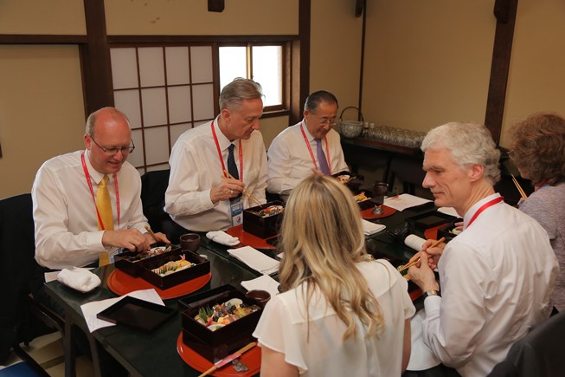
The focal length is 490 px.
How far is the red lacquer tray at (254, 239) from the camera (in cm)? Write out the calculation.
Edges: (226, 232), (275, 247)
Physical size ≈ 25.3 cm
Size in pixels = √((275 − 226)² + (247 − 232)²) = 51 px
Depth = focal length × physical size ÷ size in pixels = 490 × 25.3 ÷ 51 = 243.1 cm
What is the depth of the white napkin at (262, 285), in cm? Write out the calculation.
Edges: (240, 283), (278, 292)
Physical size ≈ 15.3 cm
Size in pixels = √((278 − 240)² + (292 − 283)²) = 39 px
Depth = focal length × physical size ÷ size in pixels = 490 × 15.3 ÷ 39 = 192.2 cm
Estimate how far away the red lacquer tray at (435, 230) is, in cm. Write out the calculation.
Edges: (423, 233), (449, 224)
Physical size ≈ 13.8 cm
Size in pixels = √((449 − 423)² + (233 − 224)²) = 28 px
Depth = focal length × physical size ÷ size in pixels = 490 × 13.8 ÷ 28 = 241.5 cm
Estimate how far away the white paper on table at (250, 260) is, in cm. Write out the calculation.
Edges: (230, 249), (275, 272)
Physical size ≈ 22.1 cm
Size in pixels = √((275 − 230)² + (272 − 249)²) = 51 px
Depth = focal length × physical size ÷ size in pixels = 490 × 22.1 ÷ 51 = 212.3 cm
